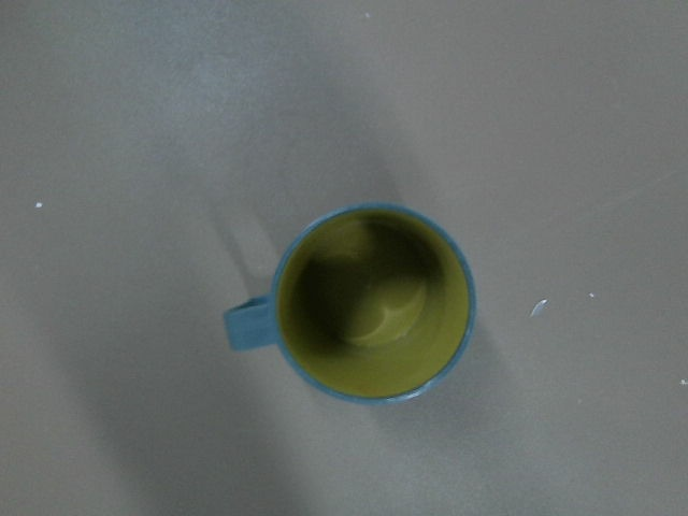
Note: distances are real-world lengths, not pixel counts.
From the spot at pixel (90, 357) to the spot at pixel (290, 198) it is 6 inches.
From the spot at pixel (20, 32) to the spot at pixel (187, 350) it is 9 inches.
From the spot at pixel (396, 342) to the spot at pixel (568, 298) it is 4 inches.
